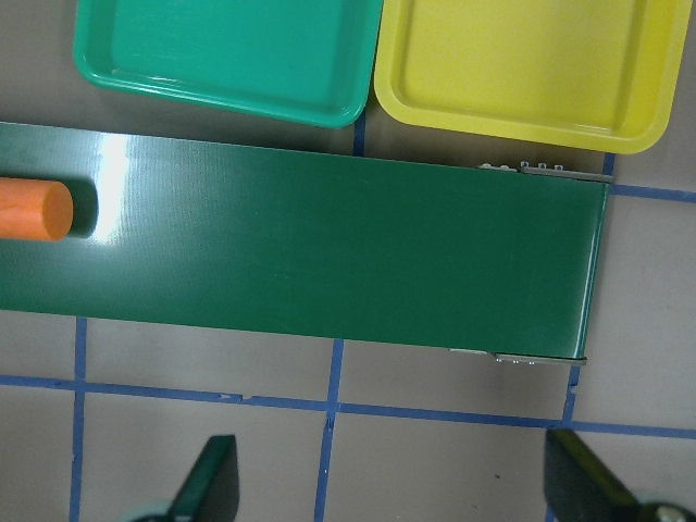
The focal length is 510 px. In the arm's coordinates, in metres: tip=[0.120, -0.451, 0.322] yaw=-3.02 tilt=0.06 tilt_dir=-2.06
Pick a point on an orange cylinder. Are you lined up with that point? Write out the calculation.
Orange cylinder: pixel (35, 207)
Where the gripper would land: (355, 310)
Gap right in the image ≈ -0.237 m
Gap up in the image ≈ 0.088 m
Image right, in the arm's axes = (cos(yaw), sin(yaw)) = (cos(-3.02), sin(-3.02)) = (-0.993, -0.121)
Image up, in the arm's axes = (-sin(yaw), cos(yaw)) = (0.121, -0.993)
Move = gap right × image right + gap up × image up = -0.237 × (-0.993, -0.121) + 0.088 × (0.121, -0.993) = (0.246, -0.059) m
Target = tip + move = (0.120, -0.451) + (0.246, -0.059) = (0.366, -0.510) m
Distance to move = √(0.246² + (-0.059)²) = 0.253 m
Lined up (within 0.02 m)? 0.253 ≥ 0.02, so no
